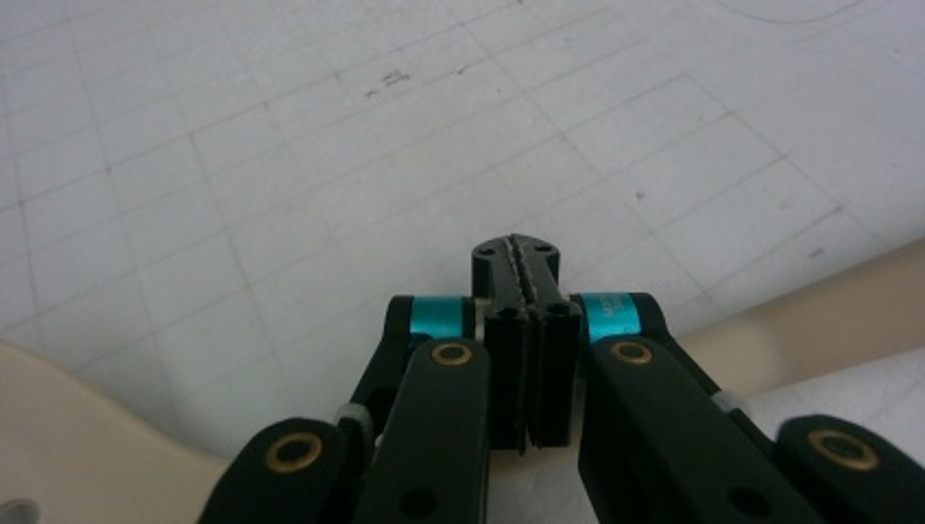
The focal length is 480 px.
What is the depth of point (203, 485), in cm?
8.3
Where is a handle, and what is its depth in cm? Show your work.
Pixel: (806, 304)
Endpoints: (802, 290), (834, 369)
Size in pixels = √((834 - 802)² + (369 - 290)²) = 85 px
Real size ≈ 1.6 cm
Distance = focal length × real size / size in pixels = 480 × 1.6 / 85 = 9.0 cm
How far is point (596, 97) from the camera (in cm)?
14.4
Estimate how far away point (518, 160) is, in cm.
13.3
